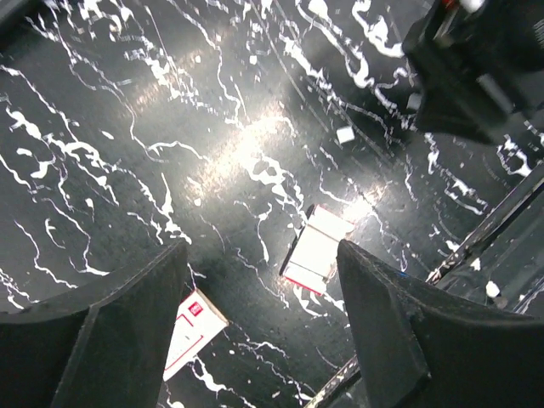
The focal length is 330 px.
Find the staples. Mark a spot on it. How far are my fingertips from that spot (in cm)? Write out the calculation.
Where the fingertips would meet: at (261, 247), depth: about 14.9 cm
Staples: at (316, 247), depth: about 29.4 cm
Forward = object depth - fingertip depth = 29.4 - 14.9 = 14.5 cm
Right of the fingertips: about 4.7 cm
Down from the fingertips: about 1.8 cm
Straight-line distance = sqrt(forward^2 + right^2 + down^2) = sqrt(14.5^2 + 4.7^2 + 1.8^2) = 15.3 cm
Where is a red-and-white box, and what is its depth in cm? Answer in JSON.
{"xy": [193, 327], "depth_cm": 27.2}
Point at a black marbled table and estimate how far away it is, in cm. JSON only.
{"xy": [128, 128], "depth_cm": 28.5}
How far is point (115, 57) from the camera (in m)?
0.286
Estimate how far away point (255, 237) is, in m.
0.293
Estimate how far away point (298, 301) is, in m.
0.294
